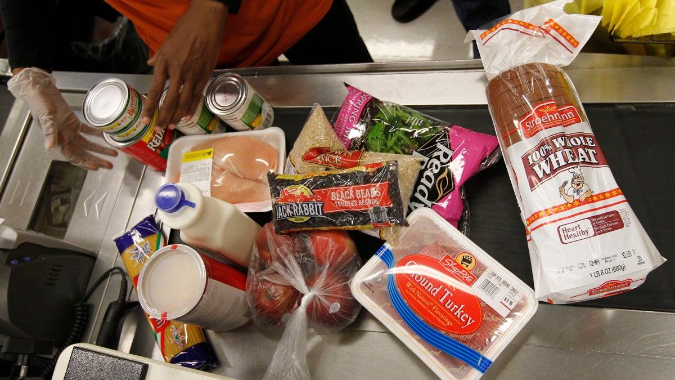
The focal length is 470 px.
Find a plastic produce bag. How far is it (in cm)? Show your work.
Location: (300, 291)
Endpoints: (283, 378), (313, 231)
Size in pixels = √((313 − 283)² + (378 − 231)²) = 150 px
Physical size ≈ 20.8 cm
Distance from the camera = focal length × physical size / size in pixels = 470 × 20.8 / 150 = 65.2 cm
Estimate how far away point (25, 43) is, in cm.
84.5
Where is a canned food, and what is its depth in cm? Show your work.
Location: (192, 289)
Endpoints: (141, 271), (247, 308)
Size in pixels = √((247 − 141)² + (308 − 271)²) = 112 px
Physical size ≈ 15.1 cm
Distance from the camera = focal length × physical size / size in pixels = 470 × 15.1 / 112 = 63.4 cm
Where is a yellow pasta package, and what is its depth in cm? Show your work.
Location: (165, 331)
Endpoints: (131, 228), (194, 367)
Size in pixels = √((194 − 131)² + (367 − 228)²) = 153 px
Physical size ≈ 23.7 cm
Distance from the camera = focal length × physical size / size in pixels = 470 × 23.7 / 153 = 72.8 cm
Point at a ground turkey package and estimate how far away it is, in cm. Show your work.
Location: (444, 298)
Endpoints: (379, 250), (507, 342)
Size in pixels = √((507 − 379)² + (342 − 250)²) = 158 px
Physical size ≈ 21.3 cm
Distance from the camera = focal length × physical size / size in pixels = 470 × 21.3 / 158 = 63.4 cm
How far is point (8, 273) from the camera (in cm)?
65.4
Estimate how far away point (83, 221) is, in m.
0.885
